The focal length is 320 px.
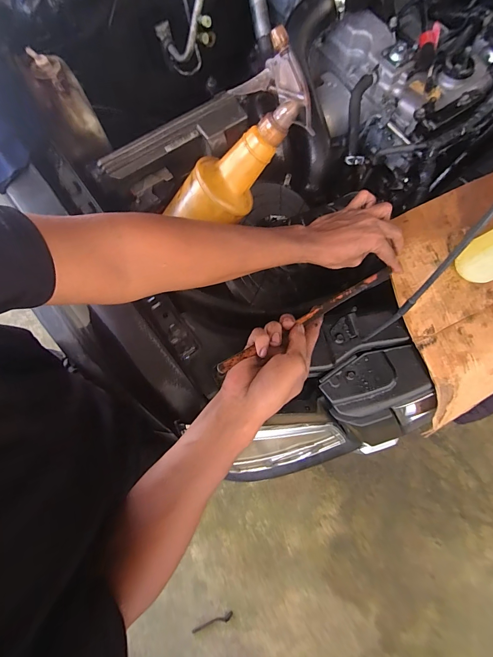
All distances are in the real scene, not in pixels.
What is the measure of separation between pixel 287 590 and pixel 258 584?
0.418 ft

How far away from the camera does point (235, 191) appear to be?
394 mm

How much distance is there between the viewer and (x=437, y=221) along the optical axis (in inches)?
20.37

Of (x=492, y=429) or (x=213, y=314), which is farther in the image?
(x=492, y=429)

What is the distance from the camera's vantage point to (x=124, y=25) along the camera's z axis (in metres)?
0.736

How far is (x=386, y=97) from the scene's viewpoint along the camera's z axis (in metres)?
0.633

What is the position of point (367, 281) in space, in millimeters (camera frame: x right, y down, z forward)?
(178, -69, 470)

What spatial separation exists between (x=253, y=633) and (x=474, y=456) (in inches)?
48.51

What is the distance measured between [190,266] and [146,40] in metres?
0.787

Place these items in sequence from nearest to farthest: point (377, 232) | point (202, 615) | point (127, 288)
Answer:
point (127, 288), point (377, 232), point (202, 615)

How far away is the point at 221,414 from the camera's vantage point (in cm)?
34.5

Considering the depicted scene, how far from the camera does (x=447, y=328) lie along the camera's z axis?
508 millimetres

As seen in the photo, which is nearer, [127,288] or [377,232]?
[127,288]

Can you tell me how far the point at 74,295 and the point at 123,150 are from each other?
0.291 m

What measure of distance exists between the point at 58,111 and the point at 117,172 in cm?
15.5

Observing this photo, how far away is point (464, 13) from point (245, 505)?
5.772 ft

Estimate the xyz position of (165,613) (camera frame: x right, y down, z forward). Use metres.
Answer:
(-0.370, 1.312, 1.462)

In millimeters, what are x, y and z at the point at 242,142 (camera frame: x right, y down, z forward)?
(-5, -212, 362)

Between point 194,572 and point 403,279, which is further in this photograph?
point 194,572

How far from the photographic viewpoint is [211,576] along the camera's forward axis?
4.763 feet

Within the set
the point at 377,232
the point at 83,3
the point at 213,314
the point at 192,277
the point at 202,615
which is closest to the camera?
the point at 192,277

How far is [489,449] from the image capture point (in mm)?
1450

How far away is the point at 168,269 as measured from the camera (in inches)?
13.10
